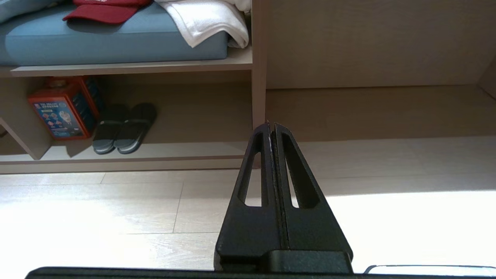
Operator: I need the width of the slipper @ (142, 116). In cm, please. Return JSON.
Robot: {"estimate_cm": 10.3}
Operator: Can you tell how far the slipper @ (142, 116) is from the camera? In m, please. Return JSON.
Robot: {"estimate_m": 1.026}
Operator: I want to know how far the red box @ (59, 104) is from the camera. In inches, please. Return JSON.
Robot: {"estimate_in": 34.6}
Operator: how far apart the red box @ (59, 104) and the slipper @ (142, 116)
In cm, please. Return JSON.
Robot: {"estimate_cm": 27.4}
